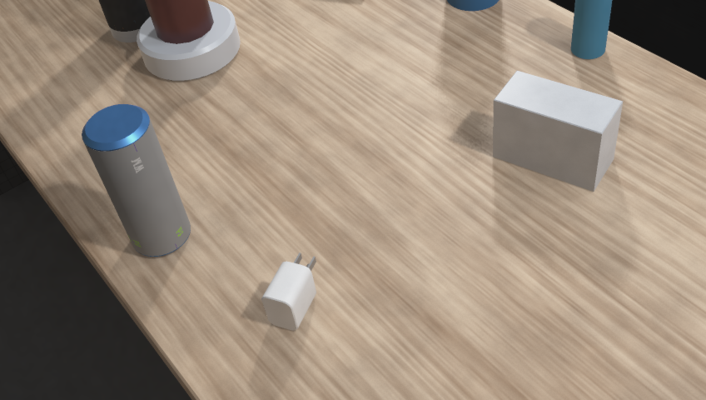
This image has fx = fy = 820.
### Camera-to-plug @ (290, 294) range? I need it in cm. Answer in JSON.
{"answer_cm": 62.3}

### Can you tell how far the box @ (555, 129) is from the camera? I need it in cm. Answer in JSON.
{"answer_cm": 68.5}

### closer one? the can @ (137, 178) / the spot at pixel (72, 74)
Answer in JSON.
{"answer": "can @ (137, 178)"}

### Between the spot at pixel (612, 157) and the spot at pixel (237, 34), what's closest to the camera? Answer in JSON.
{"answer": "spot at pixel (612, 157)"}

### What distance is the spot at pixel (652, 183) from the camera at? I need it in cm. Answer in JSON.
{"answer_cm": 70.9}

